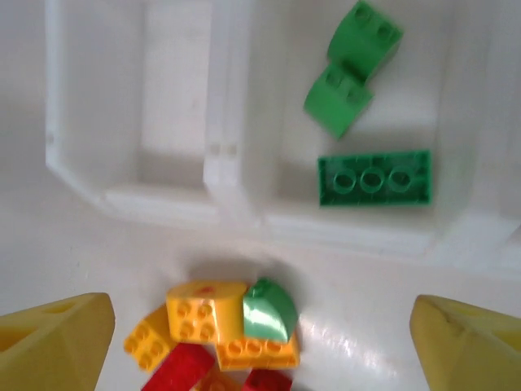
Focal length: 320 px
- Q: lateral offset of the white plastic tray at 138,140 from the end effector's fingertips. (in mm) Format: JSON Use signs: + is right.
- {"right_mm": -102}
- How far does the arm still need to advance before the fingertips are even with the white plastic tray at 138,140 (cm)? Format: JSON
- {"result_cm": 18.4}
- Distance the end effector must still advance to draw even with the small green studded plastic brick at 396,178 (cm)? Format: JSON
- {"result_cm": 10.5}
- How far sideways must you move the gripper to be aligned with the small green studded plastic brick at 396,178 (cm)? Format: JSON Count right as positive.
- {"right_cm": 7.9}
